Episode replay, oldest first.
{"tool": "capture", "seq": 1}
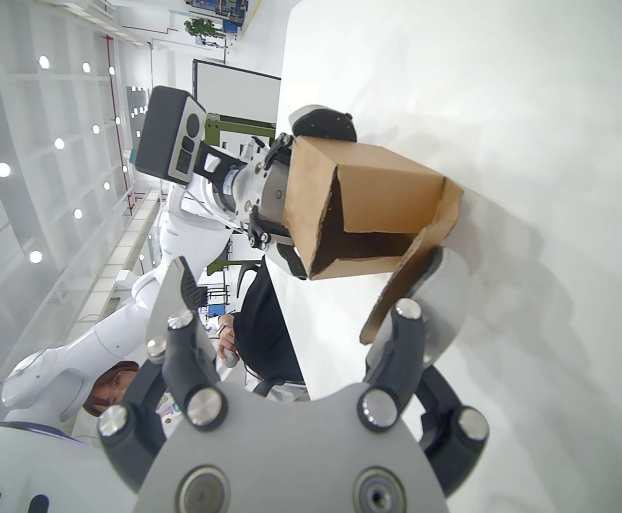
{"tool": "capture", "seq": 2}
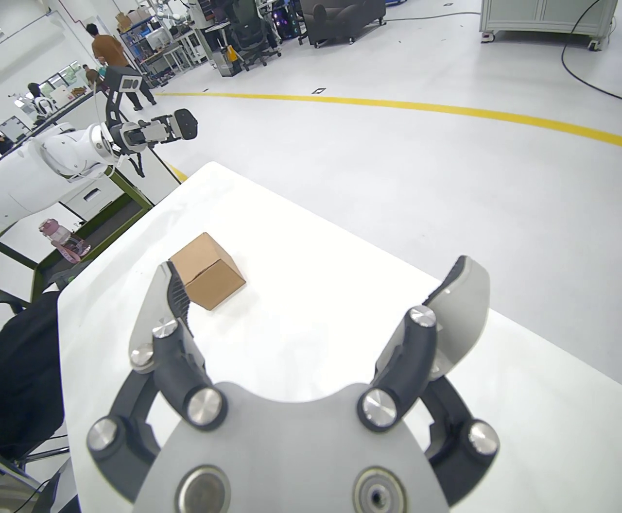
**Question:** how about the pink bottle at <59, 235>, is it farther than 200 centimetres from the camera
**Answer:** No

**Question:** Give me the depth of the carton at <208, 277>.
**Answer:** 36.1 centimetres

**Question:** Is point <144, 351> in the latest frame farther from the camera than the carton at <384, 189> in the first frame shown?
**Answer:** No

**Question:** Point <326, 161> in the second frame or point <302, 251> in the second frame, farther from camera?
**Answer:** Point <326, 161> in the second frame

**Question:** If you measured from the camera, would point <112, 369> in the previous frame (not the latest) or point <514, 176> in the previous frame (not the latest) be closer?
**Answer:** Point <514, 176> in the previous frame (not the latest)

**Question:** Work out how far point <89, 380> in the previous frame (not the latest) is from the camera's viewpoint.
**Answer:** 43.0 centimetres

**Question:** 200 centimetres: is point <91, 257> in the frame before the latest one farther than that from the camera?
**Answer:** Yes

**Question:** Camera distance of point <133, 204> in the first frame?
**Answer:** 573.0 centimetres

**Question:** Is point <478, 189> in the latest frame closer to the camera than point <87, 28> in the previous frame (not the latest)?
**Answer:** Yes

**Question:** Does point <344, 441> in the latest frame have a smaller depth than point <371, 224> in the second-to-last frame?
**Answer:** Yes

